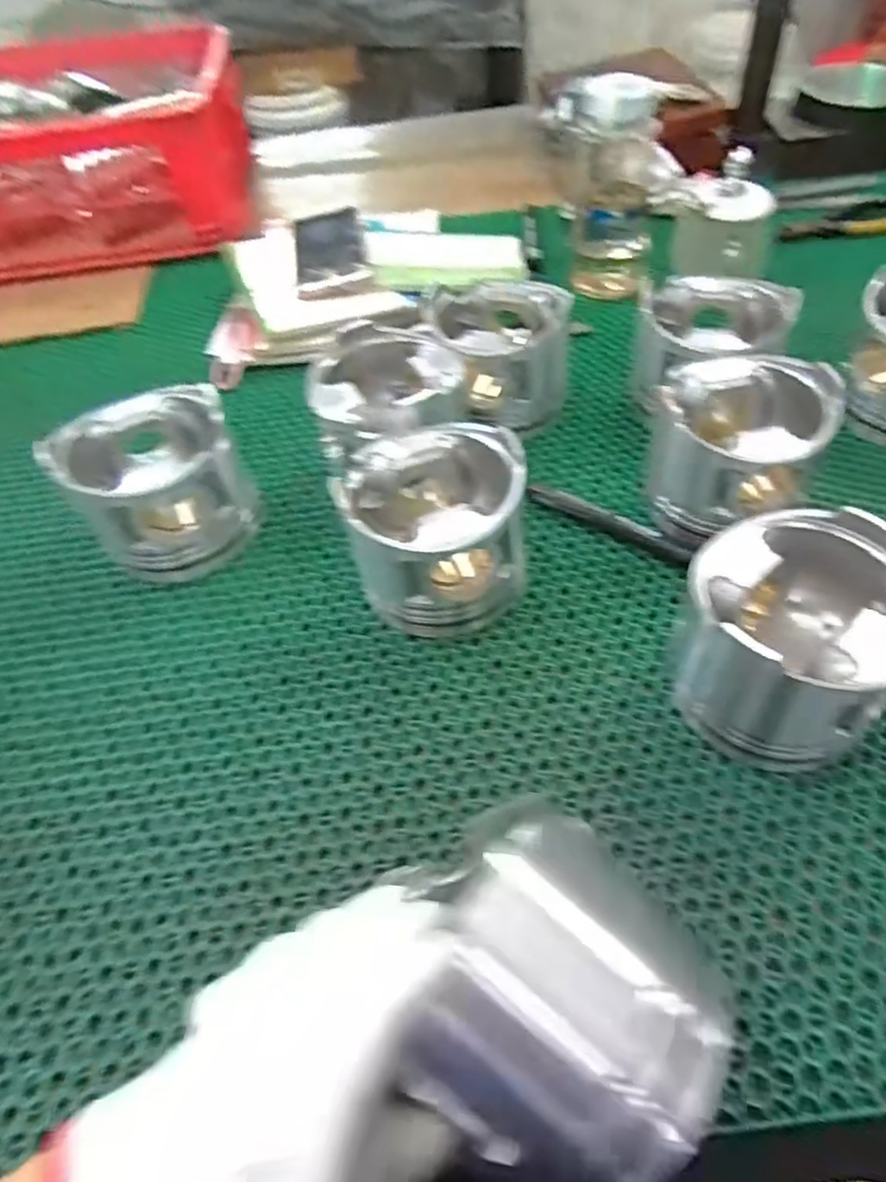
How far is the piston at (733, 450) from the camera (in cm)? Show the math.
Edge pixels: (651, 422), (842, 422)
Actual size ≈ 13.3 cm
Size in pixels = 842 - 651 = 191 px
Focal length ≈ 680 px
Depth = focal length × actual size / size in pixels = 680 × 13.3 / 191 = 47.4 cm
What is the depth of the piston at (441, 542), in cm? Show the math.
Edge pixels: (430, 426), (429, 638)
Actual size ≈ 13.9 cm
Size in pixels = √((430 - 429)² + (638 - 426)²) = 212 px
Depth = focal length × actual size / size in pixels = 680 × 13.9 / 212 = 44.6 cm
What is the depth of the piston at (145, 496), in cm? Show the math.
Edge pixels: (36, 464), (218, 391)
Actual size ≈ 14.1 cm
Size in pixels = √((218 - 36)² + (464 - 391)²) = 196 px
Depth = focal length × actual size / size in pixels = 680 × 14.1 / 196 = 48.9 cm
